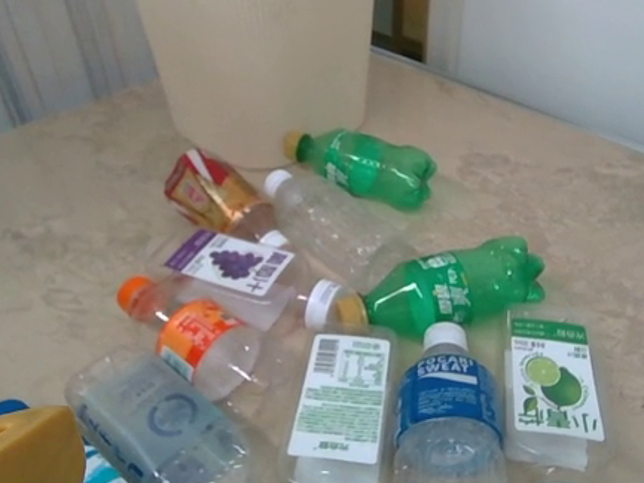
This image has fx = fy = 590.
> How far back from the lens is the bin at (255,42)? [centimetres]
about 55.3 centimetres
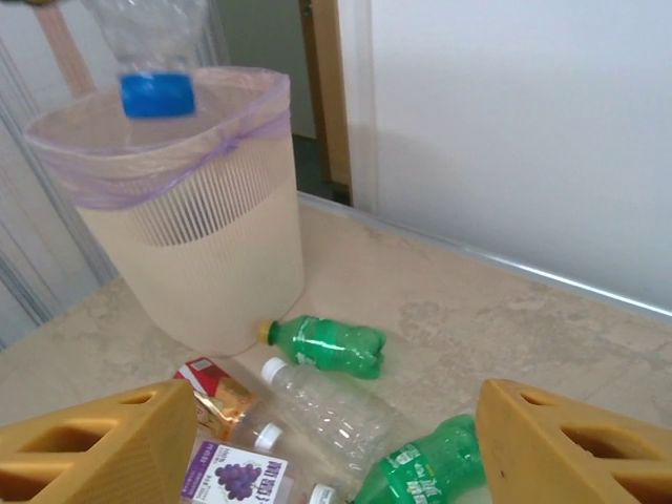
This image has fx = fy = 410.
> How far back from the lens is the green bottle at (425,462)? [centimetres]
about 35.9 centimetres
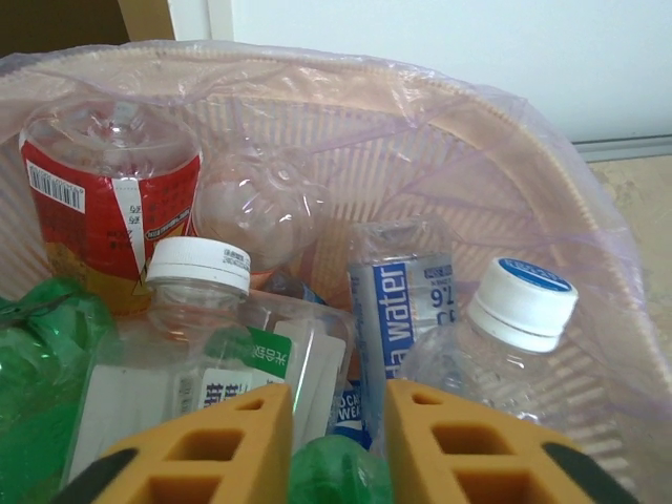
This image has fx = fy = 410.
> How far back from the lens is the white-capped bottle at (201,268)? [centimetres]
about 15.7 centimetres
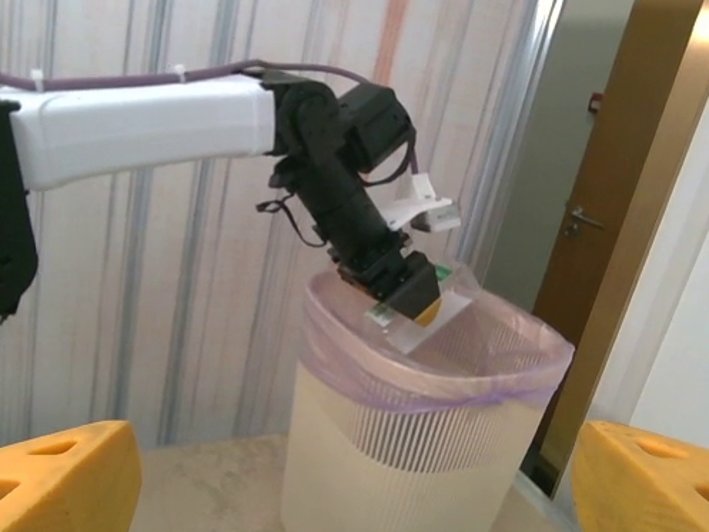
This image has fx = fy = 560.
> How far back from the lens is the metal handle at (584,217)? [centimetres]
about 208.8 centimetres
